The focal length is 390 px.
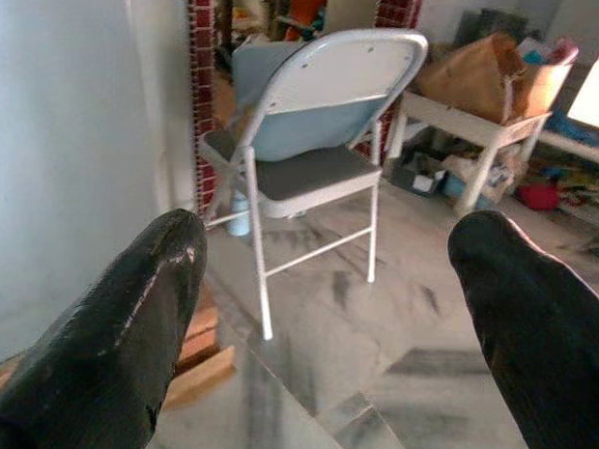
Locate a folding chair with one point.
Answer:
[313, 136]

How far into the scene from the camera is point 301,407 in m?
0.883

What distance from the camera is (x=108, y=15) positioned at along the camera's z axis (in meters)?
0.537

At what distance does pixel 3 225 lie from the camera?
1.825ft

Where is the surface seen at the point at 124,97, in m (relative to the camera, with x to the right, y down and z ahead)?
(-0.273, -0.199, 0.603)

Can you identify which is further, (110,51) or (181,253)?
(110,51)

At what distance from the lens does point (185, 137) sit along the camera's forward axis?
114.3cm

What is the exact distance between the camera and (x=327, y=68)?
71.7 centimetres

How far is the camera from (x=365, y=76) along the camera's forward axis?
0.814m

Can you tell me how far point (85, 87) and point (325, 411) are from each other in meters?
0.790

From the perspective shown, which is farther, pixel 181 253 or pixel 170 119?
pixel 170 119

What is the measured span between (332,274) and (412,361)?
35.6 centimetres

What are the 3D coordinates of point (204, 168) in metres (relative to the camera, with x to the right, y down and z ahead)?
(-0.295, -0.174, 1.210)

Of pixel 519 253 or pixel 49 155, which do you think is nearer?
pixel 519 253

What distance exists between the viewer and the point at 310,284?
3.928ft

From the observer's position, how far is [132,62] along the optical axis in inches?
23.21

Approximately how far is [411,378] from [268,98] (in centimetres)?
74.6

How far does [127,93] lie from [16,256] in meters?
0.299
